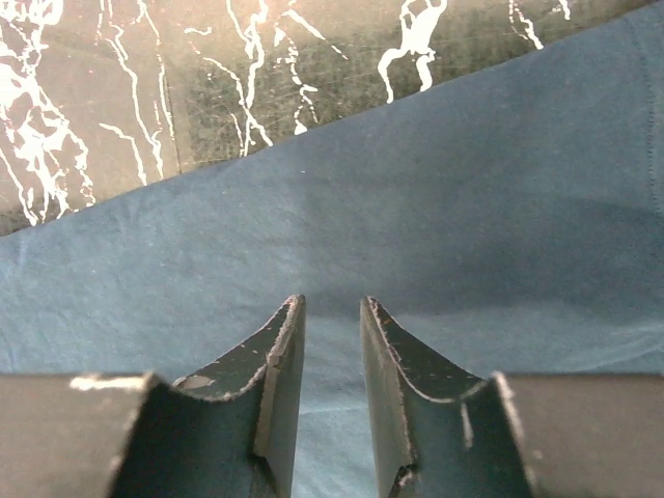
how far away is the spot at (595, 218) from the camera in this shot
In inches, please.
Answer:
Approximately 6.2 in
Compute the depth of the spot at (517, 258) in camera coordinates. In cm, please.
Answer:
Approximately 16.9 cm
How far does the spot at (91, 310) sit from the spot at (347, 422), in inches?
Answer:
Approximately 6.6 in
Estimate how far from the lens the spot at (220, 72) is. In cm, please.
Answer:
Approximately 18.6 cm
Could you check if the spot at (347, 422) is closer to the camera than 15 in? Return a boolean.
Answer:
True
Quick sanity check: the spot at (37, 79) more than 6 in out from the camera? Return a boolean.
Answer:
True
